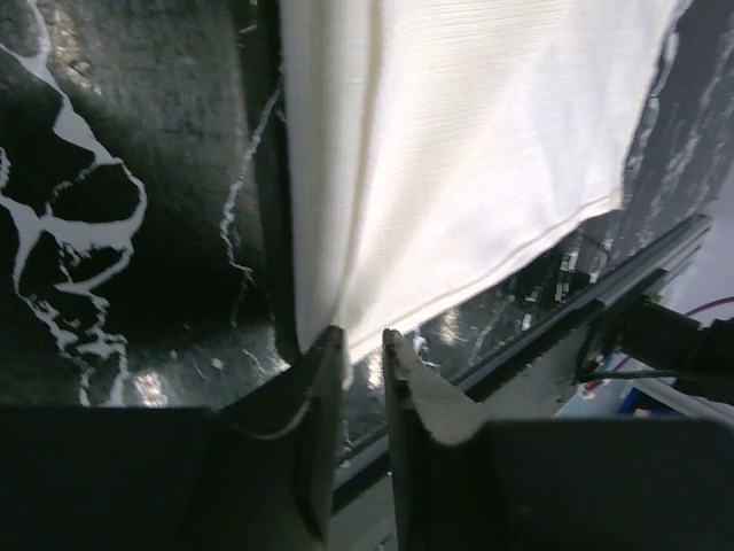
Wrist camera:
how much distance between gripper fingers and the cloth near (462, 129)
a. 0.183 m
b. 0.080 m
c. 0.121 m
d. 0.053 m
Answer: b
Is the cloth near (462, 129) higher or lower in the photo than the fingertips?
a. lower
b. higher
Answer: b
